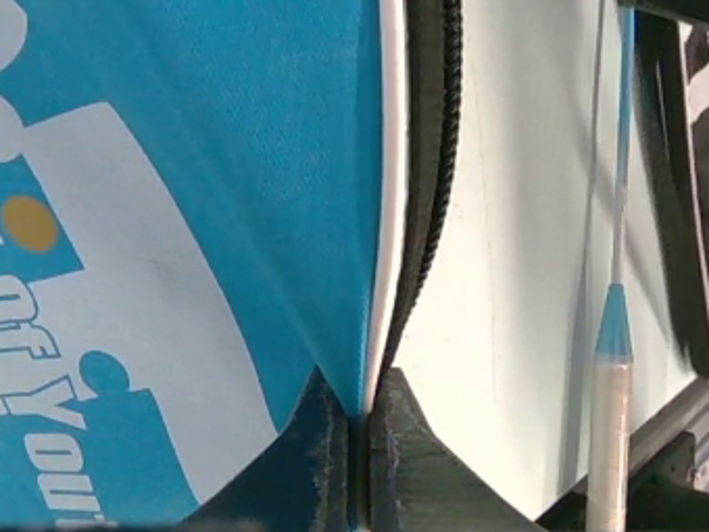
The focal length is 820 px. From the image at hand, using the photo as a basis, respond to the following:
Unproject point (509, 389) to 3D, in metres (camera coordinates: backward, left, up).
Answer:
(-0.479, -0.091, -0.072)

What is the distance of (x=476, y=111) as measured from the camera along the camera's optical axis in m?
0.418

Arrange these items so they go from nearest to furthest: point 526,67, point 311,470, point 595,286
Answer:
point 311,470
point 526,67
point 595,286

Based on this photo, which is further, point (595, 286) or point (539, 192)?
point (595, 286)

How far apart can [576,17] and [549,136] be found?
7.2 centimetres

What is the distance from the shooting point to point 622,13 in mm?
516

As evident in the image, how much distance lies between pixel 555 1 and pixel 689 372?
1.238ft

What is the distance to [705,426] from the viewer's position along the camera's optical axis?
733 millimetres

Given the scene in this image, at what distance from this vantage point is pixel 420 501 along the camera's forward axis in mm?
85

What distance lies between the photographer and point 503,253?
45.6 centimetres

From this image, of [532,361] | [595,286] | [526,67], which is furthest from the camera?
[595,286]

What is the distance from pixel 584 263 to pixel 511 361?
9.7cm

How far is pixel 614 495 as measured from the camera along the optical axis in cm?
52.8

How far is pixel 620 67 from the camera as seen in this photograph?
1.729 ft

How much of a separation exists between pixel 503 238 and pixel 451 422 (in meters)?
0.105

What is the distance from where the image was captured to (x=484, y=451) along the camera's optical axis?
465 mm

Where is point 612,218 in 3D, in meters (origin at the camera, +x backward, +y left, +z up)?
(-0.550, -0.174, 0.033)

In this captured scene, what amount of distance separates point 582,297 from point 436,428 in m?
0.164

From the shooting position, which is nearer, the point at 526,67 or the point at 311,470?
the point at 311,470

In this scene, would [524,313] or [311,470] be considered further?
[524,313]

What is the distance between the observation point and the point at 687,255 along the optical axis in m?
0.614

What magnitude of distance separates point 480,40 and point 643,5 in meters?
0.084

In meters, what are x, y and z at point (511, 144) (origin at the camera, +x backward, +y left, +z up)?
(-0.446, -0.085, 0.067)
